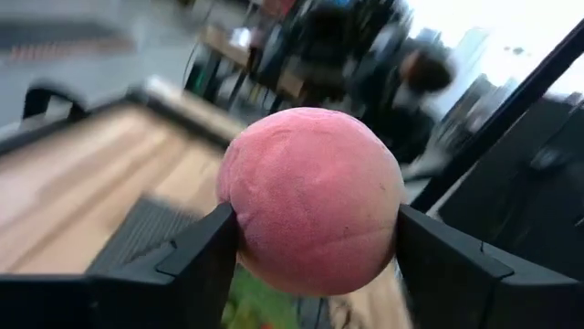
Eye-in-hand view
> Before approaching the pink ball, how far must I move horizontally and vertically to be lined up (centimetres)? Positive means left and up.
[0.5, 1.9]
